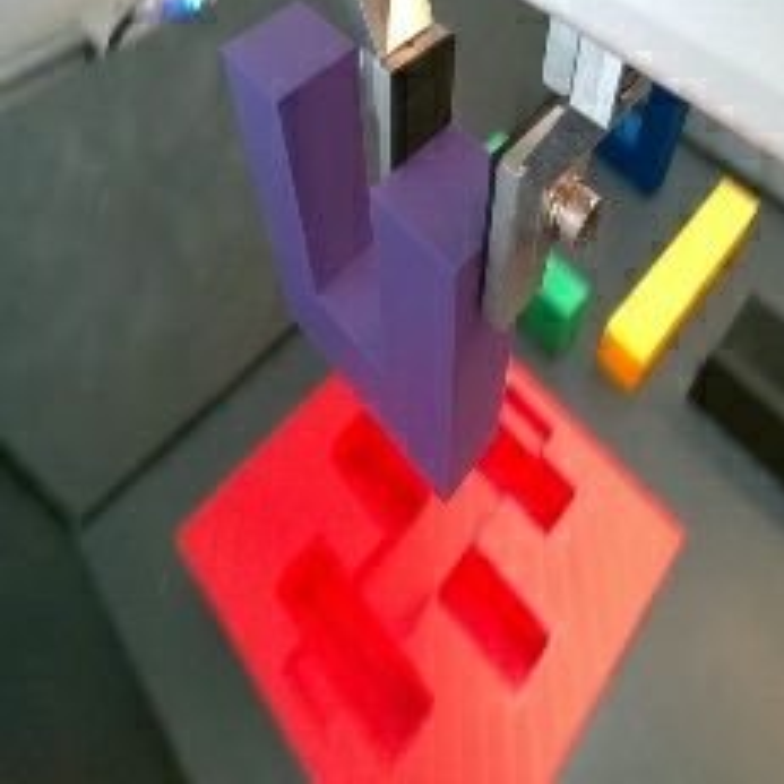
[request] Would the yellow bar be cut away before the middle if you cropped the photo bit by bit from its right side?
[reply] yes
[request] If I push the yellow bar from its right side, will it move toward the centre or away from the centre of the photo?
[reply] toward the centre
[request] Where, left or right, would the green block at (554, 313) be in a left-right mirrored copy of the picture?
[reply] left
